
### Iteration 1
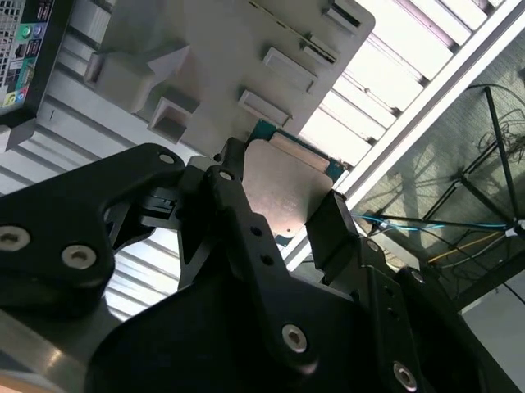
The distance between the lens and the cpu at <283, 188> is 0.145 m.
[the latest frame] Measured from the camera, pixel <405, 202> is 1.326 m away.

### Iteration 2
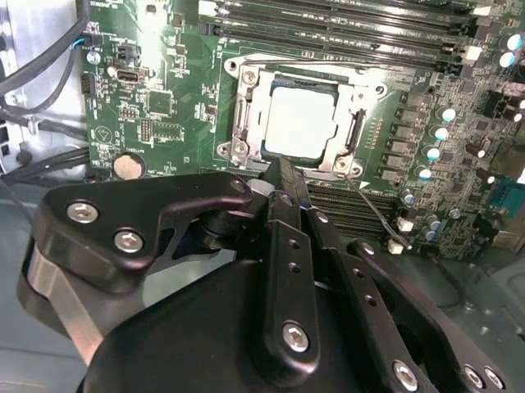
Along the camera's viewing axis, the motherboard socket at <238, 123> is 0.215 m out.
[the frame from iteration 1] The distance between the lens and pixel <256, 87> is 0.332 m.
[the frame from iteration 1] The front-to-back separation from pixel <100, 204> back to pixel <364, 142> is 0.293 m.
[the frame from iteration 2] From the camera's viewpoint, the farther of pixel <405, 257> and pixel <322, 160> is pixel <405, 257>.
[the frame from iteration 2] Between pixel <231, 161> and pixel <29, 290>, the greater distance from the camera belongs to pixel <231, 161>.
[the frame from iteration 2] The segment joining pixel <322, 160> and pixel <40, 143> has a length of 0.218 m.
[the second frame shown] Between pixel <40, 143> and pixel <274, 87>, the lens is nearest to pixel <274, 87>.
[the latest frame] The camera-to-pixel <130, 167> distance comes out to 0.234 m.
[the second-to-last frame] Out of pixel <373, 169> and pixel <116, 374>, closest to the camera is pixel <116, 374>.
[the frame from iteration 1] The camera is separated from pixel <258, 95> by 0.336 m.
